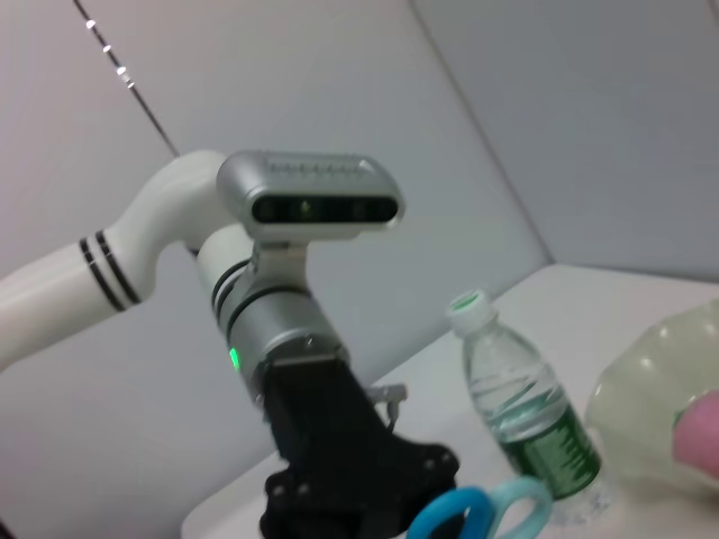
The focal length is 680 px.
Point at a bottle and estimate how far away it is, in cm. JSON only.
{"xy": [518, 395], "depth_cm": 45.3}
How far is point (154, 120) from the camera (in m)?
0.820
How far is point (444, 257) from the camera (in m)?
0.930
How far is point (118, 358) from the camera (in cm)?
82.5
